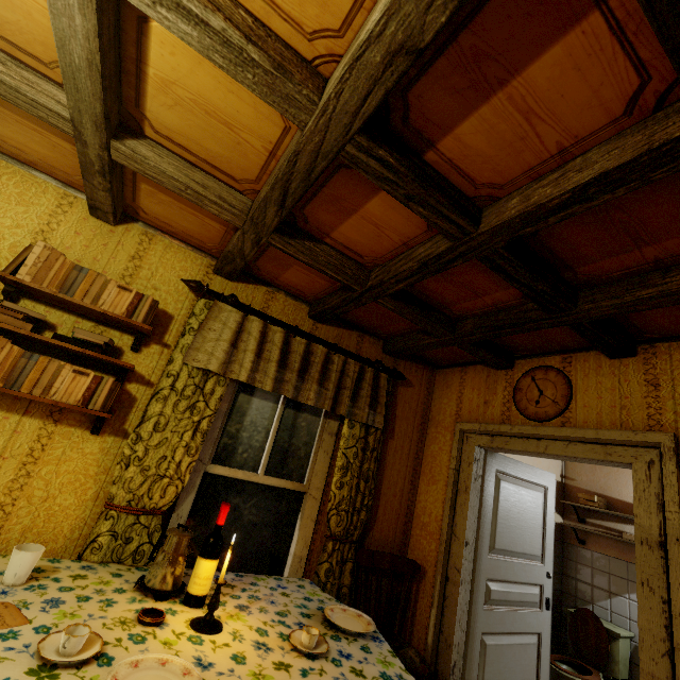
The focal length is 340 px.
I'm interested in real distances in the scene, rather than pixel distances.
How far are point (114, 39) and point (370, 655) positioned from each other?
283 centimetres

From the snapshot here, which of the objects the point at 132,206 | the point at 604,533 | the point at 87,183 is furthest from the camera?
the point at 604,533

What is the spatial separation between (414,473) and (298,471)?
1234 mm

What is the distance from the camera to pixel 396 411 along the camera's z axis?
11.0 feet

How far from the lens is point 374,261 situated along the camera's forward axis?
7.13ft

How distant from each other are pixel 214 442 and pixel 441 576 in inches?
82.5

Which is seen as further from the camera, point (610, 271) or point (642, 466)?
point (642, 466)

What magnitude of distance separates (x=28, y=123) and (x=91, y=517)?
2204 mm

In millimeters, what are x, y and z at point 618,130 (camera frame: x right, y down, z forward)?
(919, -691, 1120)

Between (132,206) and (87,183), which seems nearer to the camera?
(87,183)

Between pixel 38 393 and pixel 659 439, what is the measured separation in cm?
345

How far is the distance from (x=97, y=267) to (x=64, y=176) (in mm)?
576

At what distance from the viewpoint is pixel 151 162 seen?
166 centimetres

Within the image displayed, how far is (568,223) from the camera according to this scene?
152 cm

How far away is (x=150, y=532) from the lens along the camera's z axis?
2.03 m

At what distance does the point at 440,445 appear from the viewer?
10.8 ft

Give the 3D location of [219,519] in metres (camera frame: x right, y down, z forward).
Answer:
(-0.65, 0.96, 1.82)

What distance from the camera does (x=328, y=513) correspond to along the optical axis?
2.65 metres

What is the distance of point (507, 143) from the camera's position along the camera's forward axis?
1.25m

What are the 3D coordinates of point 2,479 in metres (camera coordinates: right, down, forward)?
(-1.83, 0.76, 1.85)

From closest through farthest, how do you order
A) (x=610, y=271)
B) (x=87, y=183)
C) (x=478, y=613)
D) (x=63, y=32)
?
(x=63, y=32) → (x=610, y=271) → (x=87, y=183) → (x=478, y=613)

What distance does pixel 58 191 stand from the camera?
2189 millimetres

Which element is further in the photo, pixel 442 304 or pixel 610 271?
pixel 442 304
